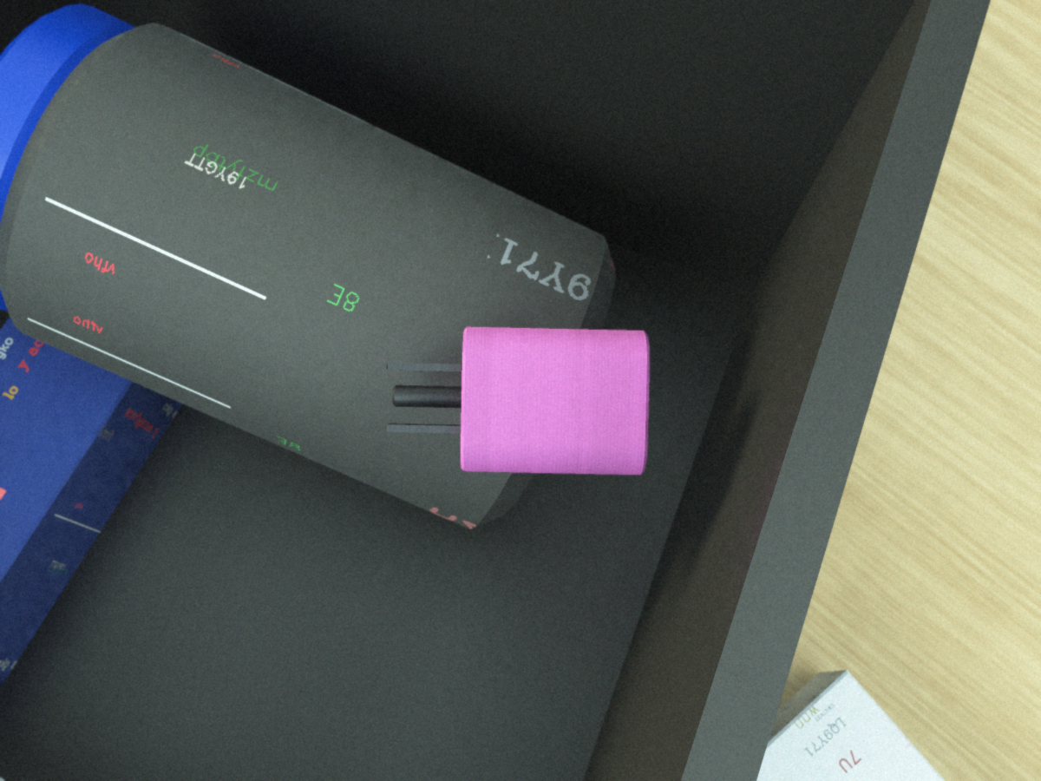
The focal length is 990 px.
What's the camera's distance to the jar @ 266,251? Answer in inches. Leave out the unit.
8.8
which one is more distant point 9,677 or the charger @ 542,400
point 9,677
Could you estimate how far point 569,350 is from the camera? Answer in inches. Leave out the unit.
7.7
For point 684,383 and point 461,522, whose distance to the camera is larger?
point 684,383
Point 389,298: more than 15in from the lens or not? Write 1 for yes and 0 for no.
0
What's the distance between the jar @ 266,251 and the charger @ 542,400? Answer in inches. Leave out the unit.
3.0
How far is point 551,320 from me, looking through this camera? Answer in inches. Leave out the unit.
9.2
